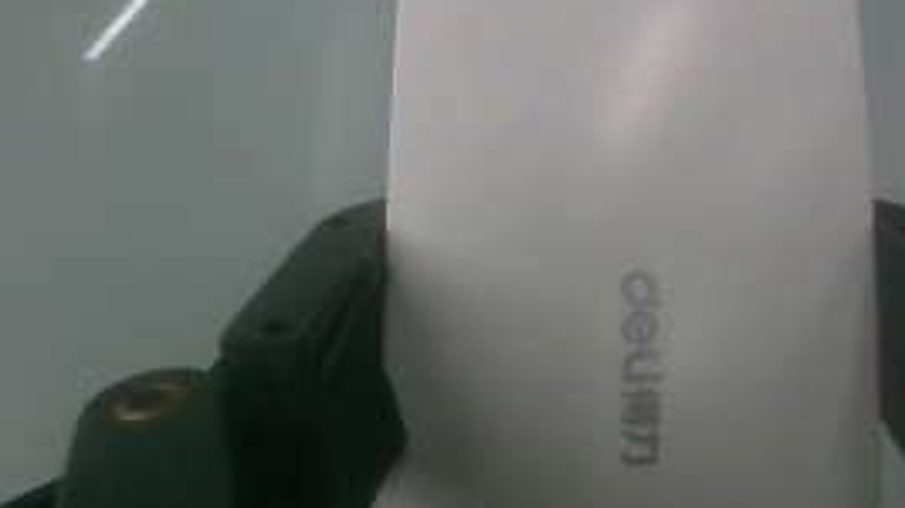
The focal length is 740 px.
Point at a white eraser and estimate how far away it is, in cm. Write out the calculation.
Location: (635, 313)
Edge pixels: (391, 242), (869, 242)
Apparent size = 869 - 391 = 478 px
True size: about 5.6 cm
Distance = focal length * true size / apparent size = 740 * 5.6 / 478 = 8.7 cm
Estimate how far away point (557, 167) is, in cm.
8.5
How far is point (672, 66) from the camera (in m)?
0.089
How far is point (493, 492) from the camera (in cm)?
8.0
